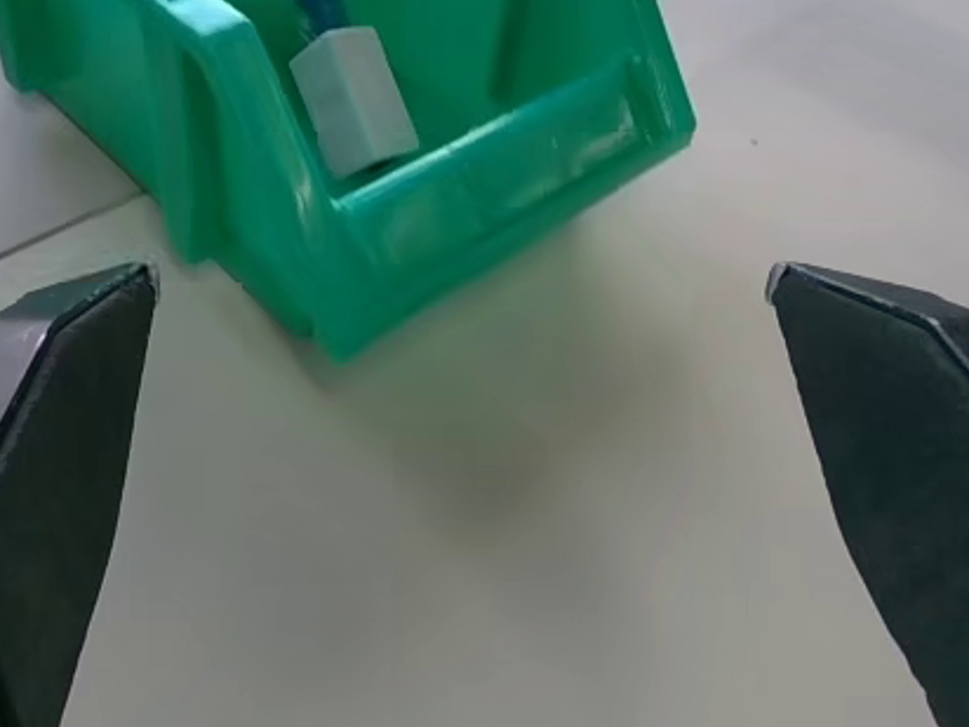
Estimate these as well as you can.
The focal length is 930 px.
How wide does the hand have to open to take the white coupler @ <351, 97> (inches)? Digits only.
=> 1.0
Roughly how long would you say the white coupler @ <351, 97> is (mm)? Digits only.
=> 38
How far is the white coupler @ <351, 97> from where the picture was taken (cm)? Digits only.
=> 24.7
